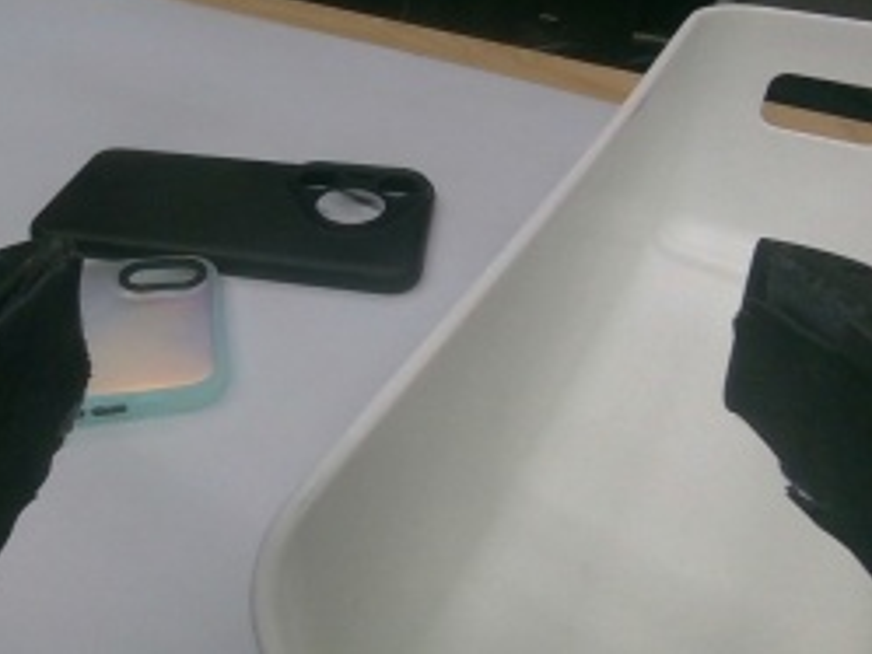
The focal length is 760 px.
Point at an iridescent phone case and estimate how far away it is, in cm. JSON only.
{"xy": [148, 323], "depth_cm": 27.0}
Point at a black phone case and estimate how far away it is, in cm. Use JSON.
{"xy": [243, 218], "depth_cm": 31.8}
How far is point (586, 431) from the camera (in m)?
0.231
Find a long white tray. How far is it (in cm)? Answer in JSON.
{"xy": [639, 340], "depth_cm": 26.3}
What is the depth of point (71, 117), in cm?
42.3
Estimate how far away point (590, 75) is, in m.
0.501
